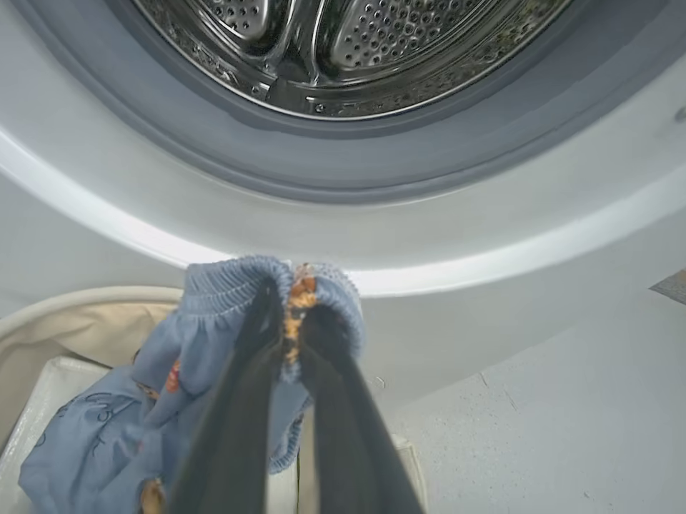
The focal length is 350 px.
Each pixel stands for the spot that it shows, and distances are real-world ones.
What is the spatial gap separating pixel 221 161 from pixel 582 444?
0.86 metres

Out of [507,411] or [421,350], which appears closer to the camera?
[421,350]

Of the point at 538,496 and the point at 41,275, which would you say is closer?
the point at 41,275

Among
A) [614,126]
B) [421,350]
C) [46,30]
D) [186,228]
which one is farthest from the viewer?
[421,350]

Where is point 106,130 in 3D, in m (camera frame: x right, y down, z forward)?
(-0.138, -0.074, 0.189)

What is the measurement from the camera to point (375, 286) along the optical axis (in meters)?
0.28

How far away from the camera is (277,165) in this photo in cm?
21.8

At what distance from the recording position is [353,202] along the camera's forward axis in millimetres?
233

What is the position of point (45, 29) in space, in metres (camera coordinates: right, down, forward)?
(-0.142, -0.110, 0.146)

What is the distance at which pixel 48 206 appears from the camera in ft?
0.69

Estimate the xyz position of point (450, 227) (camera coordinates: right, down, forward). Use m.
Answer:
(0.073, -0.020, 0.249)

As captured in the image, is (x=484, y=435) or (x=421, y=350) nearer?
(x=421, y=350)

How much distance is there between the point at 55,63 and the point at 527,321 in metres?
0.36

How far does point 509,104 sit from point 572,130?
33 millimetres

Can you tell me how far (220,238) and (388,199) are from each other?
0.421ft

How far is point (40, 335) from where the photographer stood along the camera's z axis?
244 millimetres

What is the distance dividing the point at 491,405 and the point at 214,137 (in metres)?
0.67

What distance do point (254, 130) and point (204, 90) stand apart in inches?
1.88

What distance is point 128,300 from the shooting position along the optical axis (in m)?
0.25

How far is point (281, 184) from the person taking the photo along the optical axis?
22.4 cm

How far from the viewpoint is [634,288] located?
0.870 ft

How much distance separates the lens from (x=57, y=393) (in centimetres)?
26.2

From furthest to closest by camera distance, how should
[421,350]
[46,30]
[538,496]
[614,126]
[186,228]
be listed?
[538,496] → [421,350] → [186,228] → [614,126] → [46,30]
